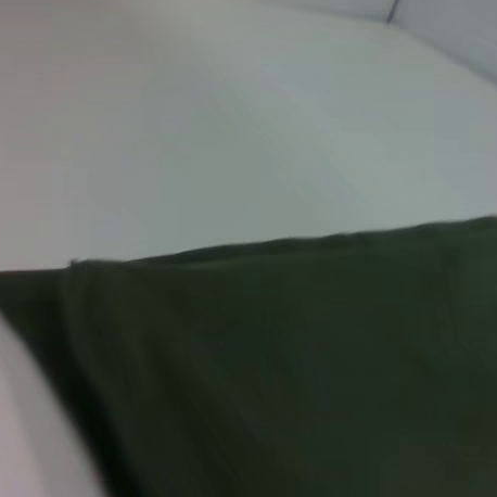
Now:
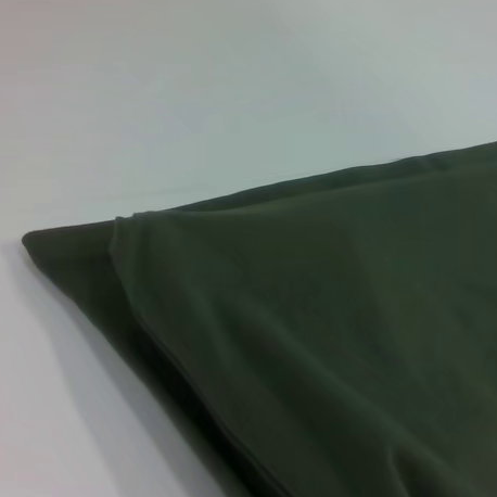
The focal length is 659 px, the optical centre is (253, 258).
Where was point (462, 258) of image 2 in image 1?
[389, 319]
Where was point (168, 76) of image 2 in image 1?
[130, 147]
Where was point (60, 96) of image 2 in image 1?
[29, 160]
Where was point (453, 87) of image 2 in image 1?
[385, 170]
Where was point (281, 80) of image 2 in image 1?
[233, 156]
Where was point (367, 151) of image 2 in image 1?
[308, 222]
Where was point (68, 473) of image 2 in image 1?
out of view
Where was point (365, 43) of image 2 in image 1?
[308, 128]
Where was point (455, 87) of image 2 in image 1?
[387, 170]
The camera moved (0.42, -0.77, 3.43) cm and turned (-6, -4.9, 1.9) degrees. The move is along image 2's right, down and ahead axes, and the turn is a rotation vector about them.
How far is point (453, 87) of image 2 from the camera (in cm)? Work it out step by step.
Match in image 1: (385, 170)
Lens distortion: small
Corrected for the turn = (385, 170) rotated by (6, 4.9, -1.9) degrees = (444, 90)
Parallax in x = 444 - 453 = -9 px, too small to triangulate
Depth by eye ≈ 49.6 cm
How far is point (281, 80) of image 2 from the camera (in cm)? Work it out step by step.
Match in image 1: (233, 156)
Lens distortion: small
Corrected for the turn = (233, 156) rotated by (6, 4.9, -1.9) degrees = (285, 84)
Parallax in x = 285 - 281 = 4 px, too small to triangulate
Depth by eye ≈ 44.5 cm
